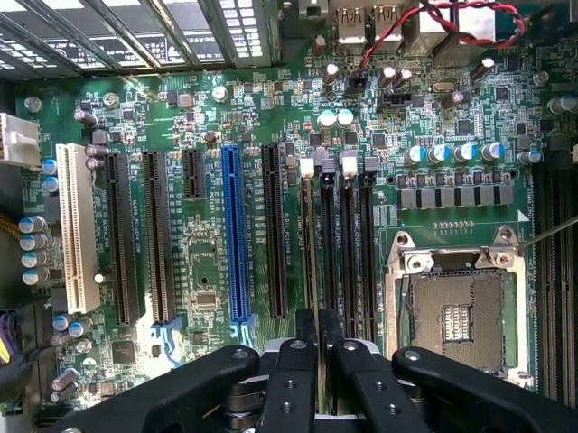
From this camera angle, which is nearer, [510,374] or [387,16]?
[387,16]

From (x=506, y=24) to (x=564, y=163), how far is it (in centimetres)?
7.8

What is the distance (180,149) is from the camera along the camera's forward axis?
0.192 m

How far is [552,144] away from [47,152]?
270mm

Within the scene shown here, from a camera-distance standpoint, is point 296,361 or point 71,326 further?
point 71,326

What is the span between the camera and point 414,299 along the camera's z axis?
19.2 cm

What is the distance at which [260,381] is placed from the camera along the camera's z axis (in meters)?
0.099

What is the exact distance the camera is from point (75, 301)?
17.9 cm

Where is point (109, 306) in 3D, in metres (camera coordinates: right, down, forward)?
(-0.098, 0.047, 0.195)

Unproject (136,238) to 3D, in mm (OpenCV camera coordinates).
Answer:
(-83, 10, 193)

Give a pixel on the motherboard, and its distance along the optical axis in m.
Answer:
(208, 270), 0.194 m

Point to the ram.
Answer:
(312, 243)

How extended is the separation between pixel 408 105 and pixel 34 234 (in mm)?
210

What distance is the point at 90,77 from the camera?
19.0 cm

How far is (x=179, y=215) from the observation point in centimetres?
19.3

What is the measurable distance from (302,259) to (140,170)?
3.95 inches

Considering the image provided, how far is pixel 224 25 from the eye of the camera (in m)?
0.145

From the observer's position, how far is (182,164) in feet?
0.615

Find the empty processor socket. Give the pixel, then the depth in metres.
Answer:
[461, 312], 0.192 metres

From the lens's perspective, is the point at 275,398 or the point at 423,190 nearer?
the point at 275,398
